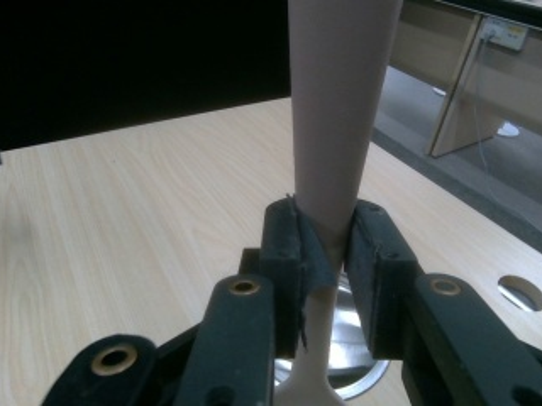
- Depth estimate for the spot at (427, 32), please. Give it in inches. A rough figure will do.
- 75 in
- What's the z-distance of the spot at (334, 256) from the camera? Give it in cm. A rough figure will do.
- 10 cm
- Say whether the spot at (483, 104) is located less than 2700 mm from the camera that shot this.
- yes
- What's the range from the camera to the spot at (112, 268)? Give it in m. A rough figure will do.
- 0.40 m
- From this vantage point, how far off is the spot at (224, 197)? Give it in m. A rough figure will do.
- 0.51 m
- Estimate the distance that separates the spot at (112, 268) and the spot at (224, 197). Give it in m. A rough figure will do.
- 0.17 m
